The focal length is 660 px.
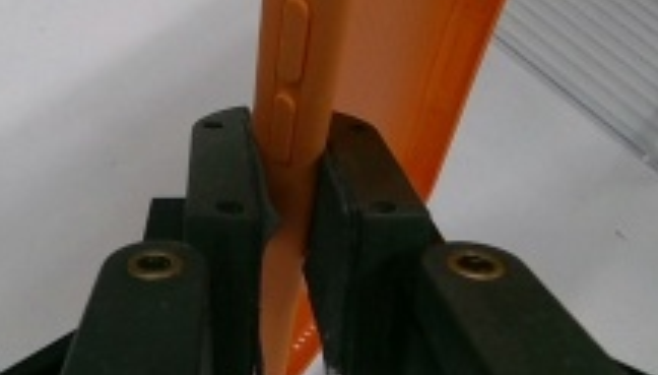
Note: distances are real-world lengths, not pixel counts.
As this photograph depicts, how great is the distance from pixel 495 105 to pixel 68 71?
6.60 inches

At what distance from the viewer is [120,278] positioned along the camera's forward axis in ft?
0.224

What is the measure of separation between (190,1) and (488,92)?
12.7 centimetres

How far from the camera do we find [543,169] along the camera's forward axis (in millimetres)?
268

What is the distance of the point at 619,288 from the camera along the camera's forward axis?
0.251 m

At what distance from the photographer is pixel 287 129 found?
9.0 cm

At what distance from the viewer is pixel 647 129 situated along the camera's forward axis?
0.952 ft

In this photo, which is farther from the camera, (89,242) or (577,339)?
(89,242)

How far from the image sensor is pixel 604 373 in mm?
60

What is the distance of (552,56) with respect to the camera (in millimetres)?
298

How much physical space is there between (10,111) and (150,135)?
0.161ft

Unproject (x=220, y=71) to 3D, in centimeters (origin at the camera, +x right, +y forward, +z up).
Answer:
(-4.2, 24.8, 4.4)

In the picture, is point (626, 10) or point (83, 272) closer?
point (83, 272)

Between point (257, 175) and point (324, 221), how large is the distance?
0.011m

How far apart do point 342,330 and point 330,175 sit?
0.067 ft

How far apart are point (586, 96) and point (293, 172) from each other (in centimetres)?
22.9

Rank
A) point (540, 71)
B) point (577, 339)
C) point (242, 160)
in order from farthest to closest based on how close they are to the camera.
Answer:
1. point (540, 71)
2. point (242, 160)
3. point (577, 339)

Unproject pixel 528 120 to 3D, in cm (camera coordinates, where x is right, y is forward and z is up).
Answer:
(7.9, 27.8, 2.7)

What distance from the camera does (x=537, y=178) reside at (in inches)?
10.41

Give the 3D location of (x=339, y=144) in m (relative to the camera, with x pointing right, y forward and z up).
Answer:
(0.001, 0.097, 0.006)

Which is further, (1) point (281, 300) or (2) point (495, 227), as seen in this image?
(2) point (495, 227)

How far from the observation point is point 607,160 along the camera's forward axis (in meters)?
0.279

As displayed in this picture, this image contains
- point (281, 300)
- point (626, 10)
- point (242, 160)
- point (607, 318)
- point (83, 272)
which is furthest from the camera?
point (626, 10)
